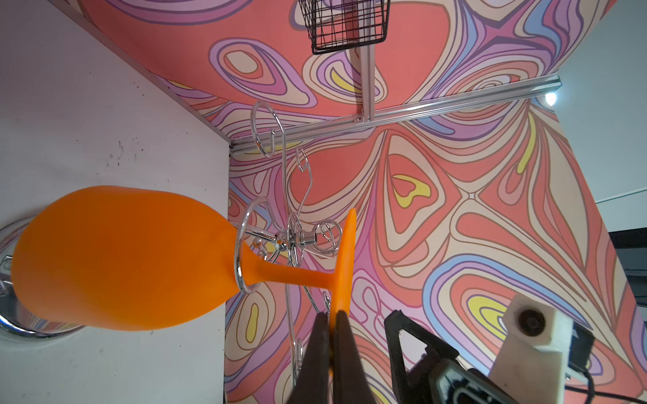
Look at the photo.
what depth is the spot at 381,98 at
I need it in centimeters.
About 64.2 cm
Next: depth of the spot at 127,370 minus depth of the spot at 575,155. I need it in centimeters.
About -21.4 cm
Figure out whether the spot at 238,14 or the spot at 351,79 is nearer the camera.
The spot at 238,14
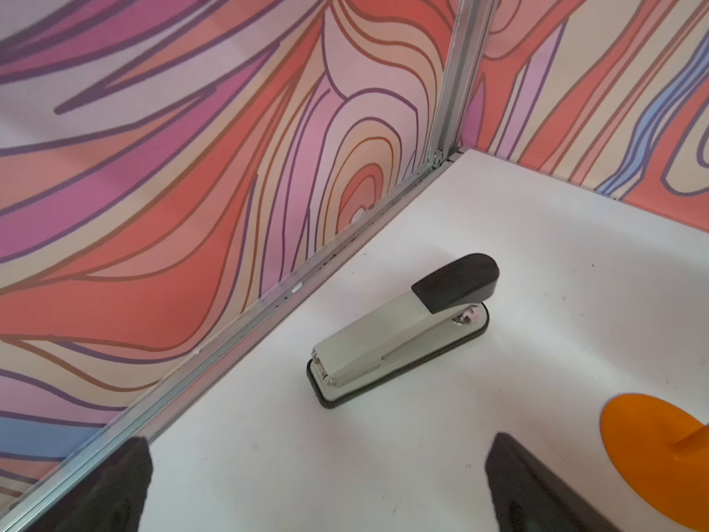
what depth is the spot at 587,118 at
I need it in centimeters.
About 44.4 cm
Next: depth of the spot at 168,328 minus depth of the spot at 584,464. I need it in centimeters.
About 3.8 cm
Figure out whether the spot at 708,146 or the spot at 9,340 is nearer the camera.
The spot at 9,340
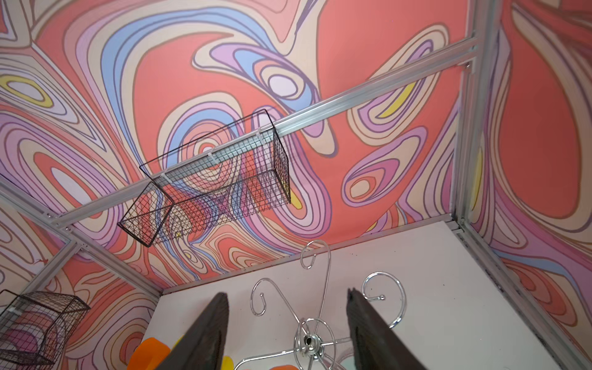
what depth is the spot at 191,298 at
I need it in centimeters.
About 82.5 cm
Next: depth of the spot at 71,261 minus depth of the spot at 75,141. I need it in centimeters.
About 15.3 cm
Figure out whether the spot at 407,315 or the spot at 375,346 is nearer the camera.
The spot at 375,346
